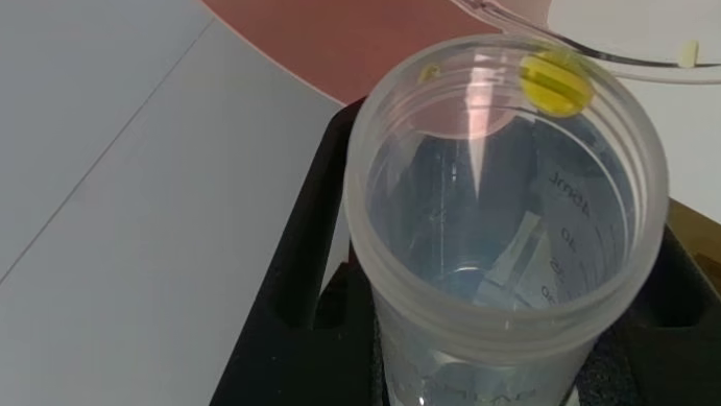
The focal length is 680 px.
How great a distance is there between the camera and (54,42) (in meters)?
0.316

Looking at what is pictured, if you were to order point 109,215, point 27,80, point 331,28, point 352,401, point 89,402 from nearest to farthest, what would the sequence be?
point 352,401, point 331,28, point 27,80, point 109,215, point 89,402

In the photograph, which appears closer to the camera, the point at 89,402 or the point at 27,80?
the point at 27,80

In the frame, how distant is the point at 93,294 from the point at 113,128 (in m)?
0.122

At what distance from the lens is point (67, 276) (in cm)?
41.7

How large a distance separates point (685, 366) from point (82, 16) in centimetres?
31.8

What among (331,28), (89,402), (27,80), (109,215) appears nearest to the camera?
(331,28)

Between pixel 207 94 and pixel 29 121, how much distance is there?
0.126 metres

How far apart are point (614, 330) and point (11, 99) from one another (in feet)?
1.006

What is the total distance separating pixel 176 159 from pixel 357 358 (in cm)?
39.0

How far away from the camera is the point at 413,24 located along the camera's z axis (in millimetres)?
247

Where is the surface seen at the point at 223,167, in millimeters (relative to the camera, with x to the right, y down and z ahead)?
(-98, -27, 495)

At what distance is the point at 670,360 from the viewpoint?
7.3cm

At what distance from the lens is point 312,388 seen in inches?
2.91

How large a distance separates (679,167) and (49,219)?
0.331m

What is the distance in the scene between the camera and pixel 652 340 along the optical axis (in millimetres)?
76

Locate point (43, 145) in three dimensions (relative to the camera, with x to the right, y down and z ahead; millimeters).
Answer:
(-158, -29, 346)

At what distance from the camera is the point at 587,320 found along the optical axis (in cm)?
7.7

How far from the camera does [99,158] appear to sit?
38.7 cm

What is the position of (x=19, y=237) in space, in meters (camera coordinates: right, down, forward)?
(-0.177, 0.017, 0.367)

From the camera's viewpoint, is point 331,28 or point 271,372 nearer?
point 271,372

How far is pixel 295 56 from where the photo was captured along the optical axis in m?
0.260
